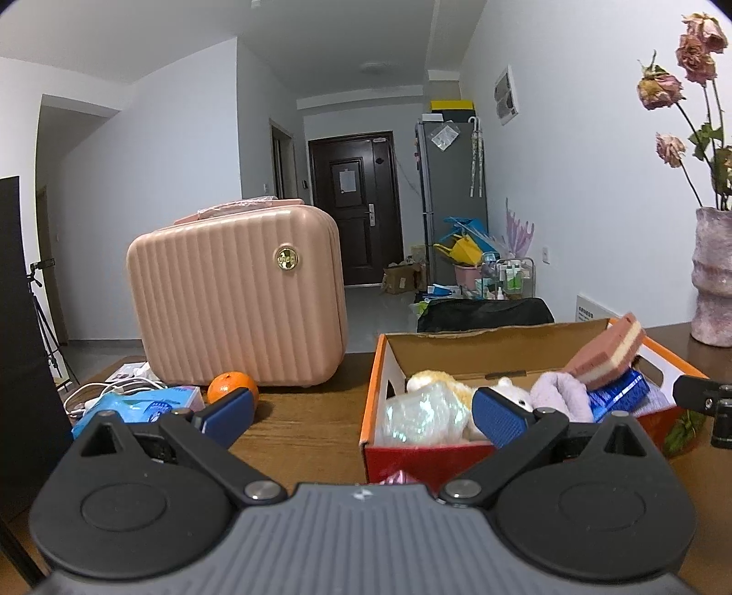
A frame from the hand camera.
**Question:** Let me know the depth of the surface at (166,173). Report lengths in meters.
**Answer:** 2.423

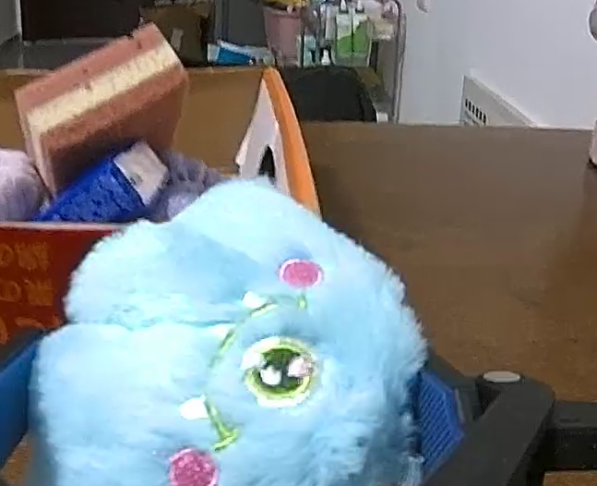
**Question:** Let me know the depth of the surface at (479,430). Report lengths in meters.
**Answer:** 0.083

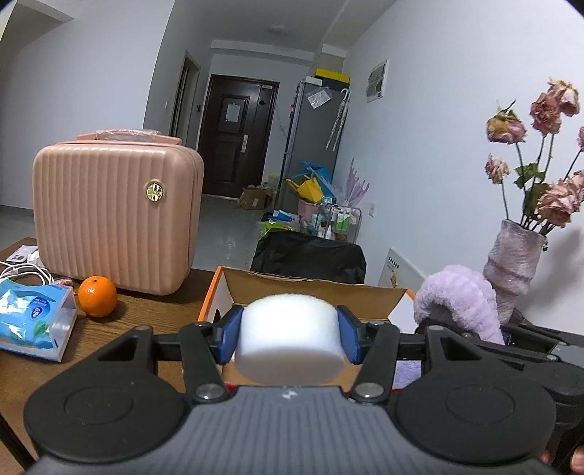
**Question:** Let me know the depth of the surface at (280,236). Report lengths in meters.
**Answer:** 1.219

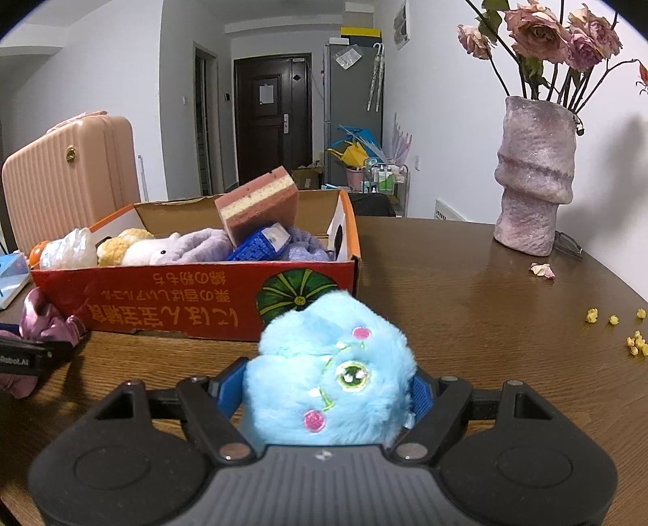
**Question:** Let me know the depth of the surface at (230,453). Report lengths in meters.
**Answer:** 0.055

